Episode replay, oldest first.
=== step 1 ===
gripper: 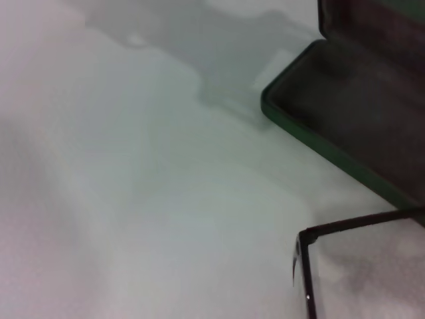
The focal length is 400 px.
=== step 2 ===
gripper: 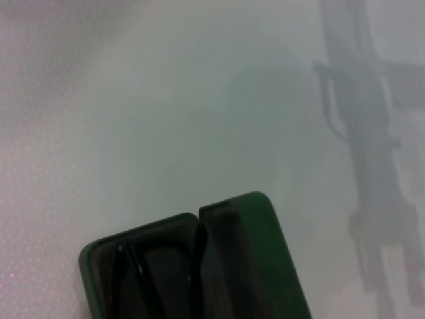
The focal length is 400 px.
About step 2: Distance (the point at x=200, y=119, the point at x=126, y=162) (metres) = 0.063
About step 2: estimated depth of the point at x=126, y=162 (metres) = 0.223
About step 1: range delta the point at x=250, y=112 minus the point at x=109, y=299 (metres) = 0.047
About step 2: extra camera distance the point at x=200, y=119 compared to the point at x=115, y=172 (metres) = 0.044
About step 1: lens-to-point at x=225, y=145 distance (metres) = 0.256
